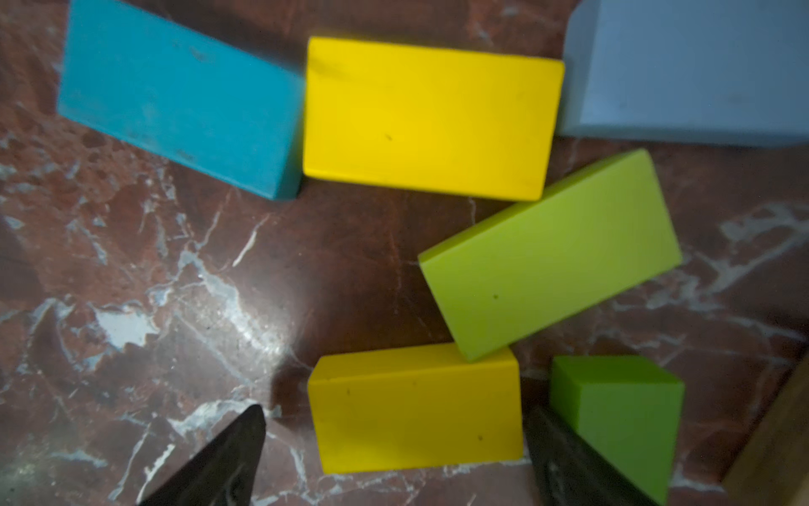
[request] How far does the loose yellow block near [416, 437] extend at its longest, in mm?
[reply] 60
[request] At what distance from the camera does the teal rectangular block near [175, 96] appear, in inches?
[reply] 2.8
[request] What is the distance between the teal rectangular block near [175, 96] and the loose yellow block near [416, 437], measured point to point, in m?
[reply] 0.108
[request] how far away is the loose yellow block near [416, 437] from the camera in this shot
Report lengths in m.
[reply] 0.084
